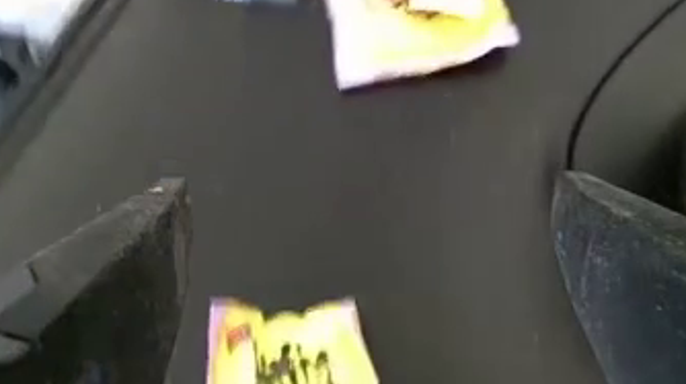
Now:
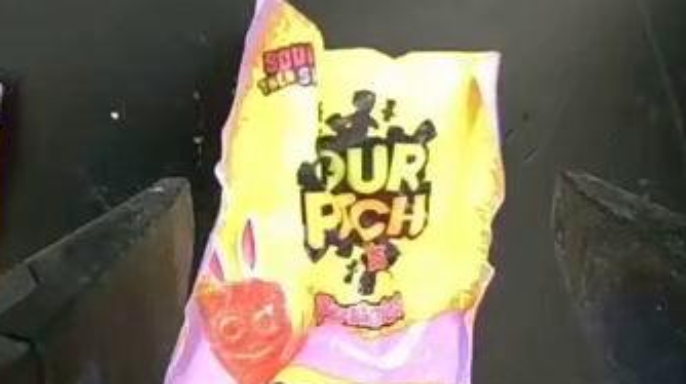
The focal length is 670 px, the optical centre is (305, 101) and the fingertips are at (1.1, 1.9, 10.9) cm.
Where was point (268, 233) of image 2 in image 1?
out of view
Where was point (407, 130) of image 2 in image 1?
[311, 359]
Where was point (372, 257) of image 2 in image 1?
out of view
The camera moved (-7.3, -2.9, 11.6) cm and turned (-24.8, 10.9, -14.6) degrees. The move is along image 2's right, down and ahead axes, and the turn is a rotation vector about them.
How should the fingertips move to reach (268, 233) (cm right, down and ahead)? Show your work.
Same point in image 1: out of view, so can't triangulate
Depth by eye ~ 12.6 cm
Right of the camera = (x - centre x) * depth / focal length = (268 - 305) * 12.6 / 670 = -0.7 cm
Down from the camera = (y - centre y) * depth / focal length = (233 - 101) * 12.6 / 670 = 2.5 cm
Offset = (right, down, depth) - fingertips = (-0.7, 2.5, 12.6) - (1.1, 1.9, 10.9) = (-1.8, 0.6, 1.7) cm
Would the fingertips close on that exact spot? maybe
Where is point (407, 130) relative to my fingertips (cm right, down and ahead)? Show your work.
Same point in image 1: (311, 359)
Lens distortion: small
With the camera's turn undone = (311, 359) rotated by (24.8, -10.9, 14.6) degrees = (159, 39)
Parallax in x = 159 - 407 = -248 px
Pixels from centre = 159 - 305 = -146 px
Depth = (focal length * move right - pixels from centre * move ahead) / parallax = (670 * (-7.3) - (-146) * 11.6) / (-248) = (-4891 - (-1693.6)) / (-248) = -3197.4 / (-248) = 12.9 cm
Right of the camera = (x - centre x) * depth / focal length = (407 - 305) * 12.9 / 670 = 2.0 cm
Down from the camera = (y - centre y) * depth / focal length = (130 - 101) * 12.9 / 670 = 0.6 cm
Offset = (right, down, depth) - fingertips = (2.0, 0.6, 12.9) - (1.1, 1.9, 10.9) = (0.9, -1.3, 2.0) cm
Would the fingertips close on that exact spot? no
